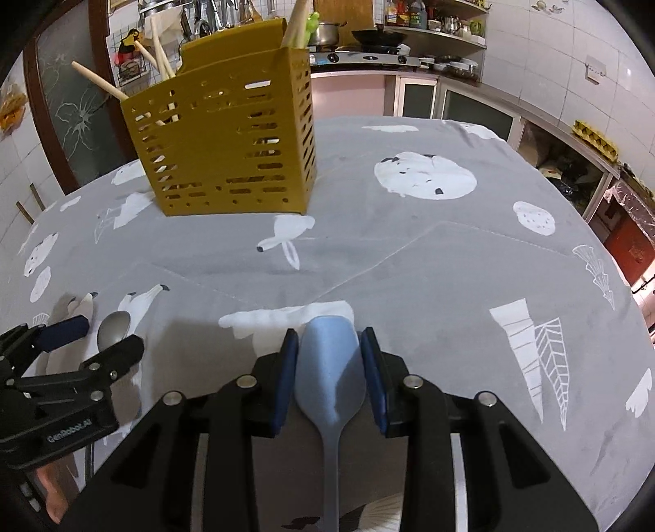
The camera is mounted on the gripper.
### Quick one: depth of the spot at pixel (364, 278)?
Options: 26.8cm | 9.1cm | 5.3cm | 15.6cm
15.6cm

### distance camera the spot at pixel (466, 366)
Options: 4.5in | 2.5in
4.5in

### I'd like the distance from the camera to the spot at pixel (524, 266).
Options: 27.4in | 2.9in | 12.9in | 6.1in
6.1in

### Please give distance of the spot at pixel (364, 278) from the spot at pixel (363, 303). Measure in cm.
1.8cm

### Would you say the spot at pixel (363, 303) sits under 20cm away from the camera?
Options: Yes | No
Yes

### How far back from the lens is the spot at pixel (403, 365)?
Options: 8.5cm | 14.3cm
8.5cm

